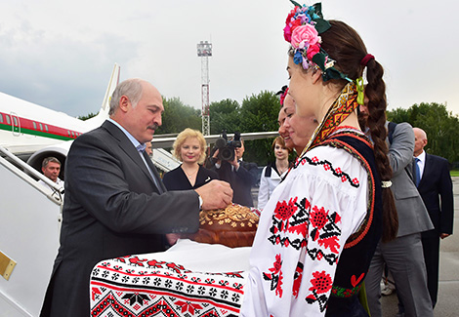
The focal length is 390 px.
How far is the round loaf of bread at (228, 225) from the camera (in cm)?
166.0
